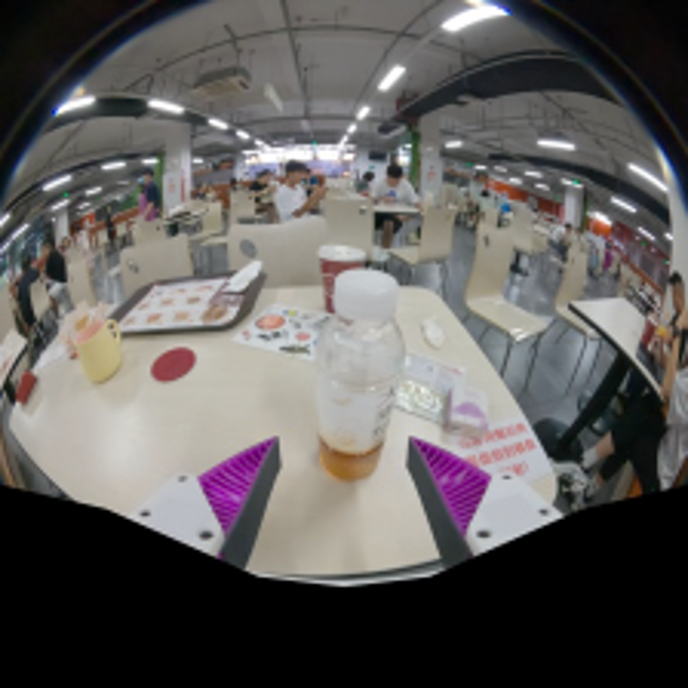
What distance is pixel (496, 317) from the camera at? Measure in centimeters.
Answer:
122.2 cm.
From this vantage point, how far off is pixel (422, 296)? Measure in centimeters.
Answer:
63.7 cm.
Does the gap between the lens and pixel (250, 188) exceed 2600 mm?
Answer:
Yes.
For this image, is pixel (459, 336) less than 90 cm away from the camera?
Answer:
Yes.
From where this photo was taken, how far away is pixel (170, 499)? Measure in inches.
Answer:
2.8 in.
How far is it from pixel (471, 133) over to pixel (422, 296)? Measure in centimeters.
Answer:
778.3 cm.
